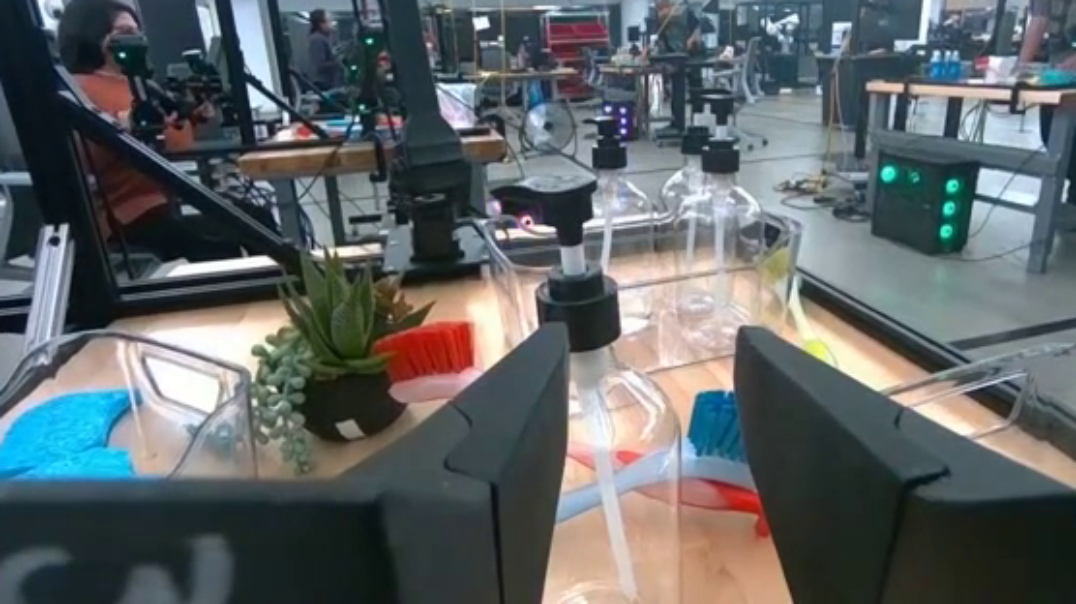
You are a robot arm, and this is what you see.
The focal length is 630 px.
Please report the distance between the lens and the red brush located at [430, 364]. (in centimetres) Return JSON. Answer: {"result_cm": 39.4}
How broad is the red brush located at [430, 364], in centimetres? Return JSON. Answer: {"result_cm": 5.7}
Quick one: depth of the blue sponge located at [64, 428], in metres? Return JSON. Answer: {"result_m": 0.441}
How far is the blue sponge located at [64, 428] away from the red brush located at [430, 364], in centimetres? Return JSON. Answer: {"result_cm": 28.0}
